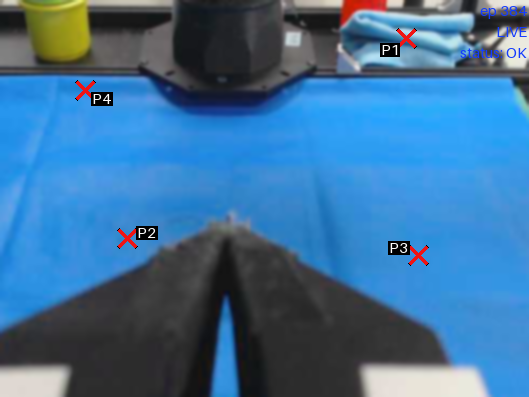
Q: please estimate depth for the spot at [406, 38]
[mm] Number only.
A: 873
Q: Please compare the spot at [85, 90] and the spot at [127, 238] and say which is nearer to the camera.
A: spot at [127, 238]
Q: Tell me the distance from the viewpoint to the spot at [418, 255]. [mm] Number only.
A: 576
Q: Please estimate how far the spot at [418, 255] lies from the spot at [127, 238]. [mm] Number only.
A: 243
